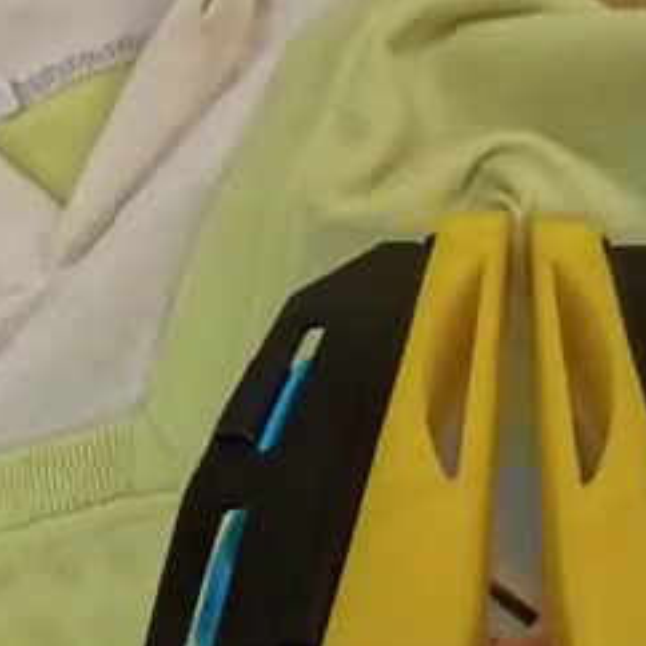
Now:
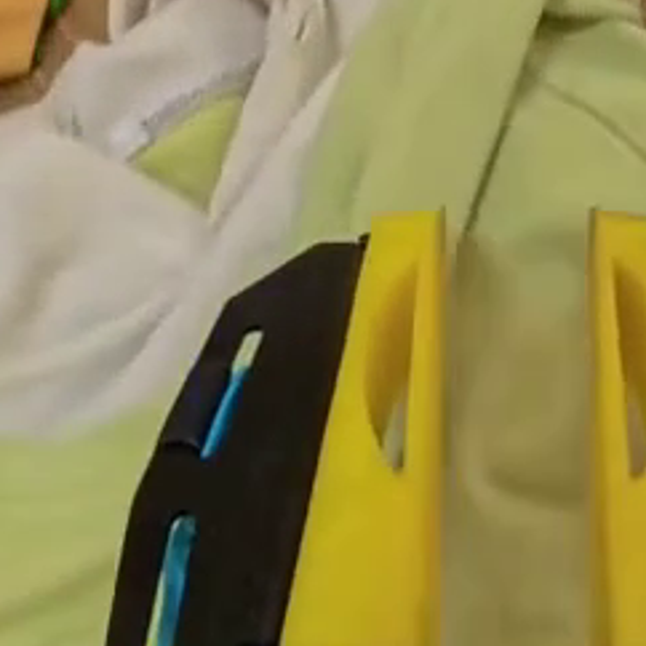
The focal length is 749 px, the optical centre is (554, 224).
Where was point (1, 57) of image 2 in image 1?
out of view
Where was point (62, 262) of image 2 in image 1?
out of view
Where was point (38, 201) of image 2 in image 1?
out of view
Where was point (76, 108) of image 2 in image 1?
out of view
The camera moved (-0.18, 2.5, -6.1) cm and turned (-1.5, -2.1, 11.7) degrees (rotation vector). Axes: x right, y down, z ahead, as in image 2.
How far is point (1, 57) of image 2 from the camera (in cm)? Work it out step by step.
In image 1: out of view, so can't triangulate
Depth: about 31.9 cm
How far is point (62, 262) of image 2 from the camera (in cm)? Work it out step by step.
In image 1: out of view, so can't triangulate
Depth: about 24.6 cm
